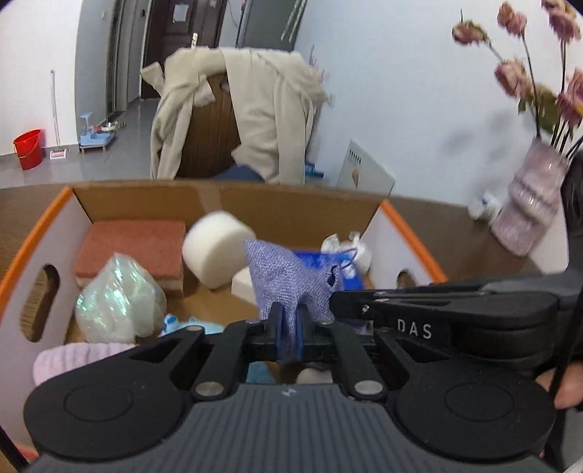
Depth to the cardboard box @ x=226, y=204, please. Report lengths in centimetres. Approx. 25.0 centimetres.
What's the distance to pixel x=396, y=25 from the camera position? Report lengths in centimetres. Approx. 83.7 centimetres.
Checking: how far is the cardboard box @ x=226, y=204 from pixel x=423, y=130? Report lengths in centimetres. Approx. 85.2 centimetres.
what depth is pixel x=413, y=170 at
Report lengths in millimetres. Approx. 886 millimetres.
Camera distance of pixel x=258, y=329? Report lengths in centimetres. Approx. 10.3 centimetres.
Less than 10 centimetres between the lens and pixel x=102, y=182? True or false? False.
